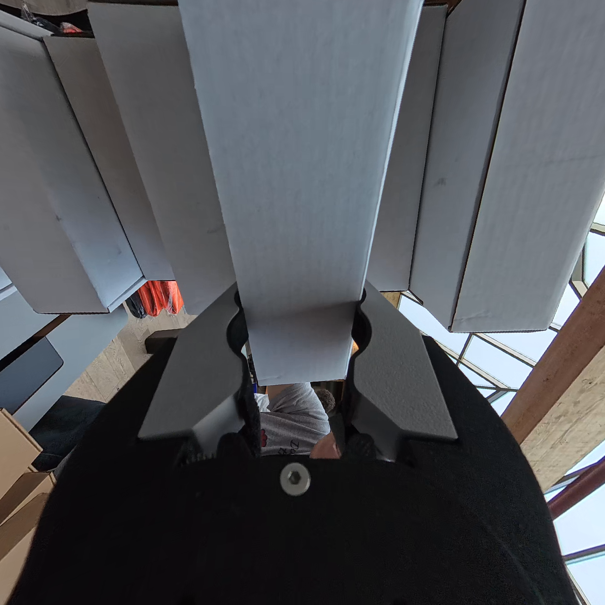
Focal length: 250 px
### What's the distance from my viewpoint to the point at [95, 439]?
6.1 cm.

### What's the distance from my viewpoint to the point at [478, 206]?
11.1 cm.

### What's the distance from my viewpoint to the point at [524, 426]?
174.9 cm.

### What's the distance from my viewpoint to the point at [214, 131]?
6.8 cm.

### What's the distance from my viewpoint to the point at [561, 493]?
254.4 cm.

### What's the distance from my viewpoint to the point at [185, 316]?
301.0 cm.

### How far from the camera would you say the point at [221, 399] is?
6.9 cm.

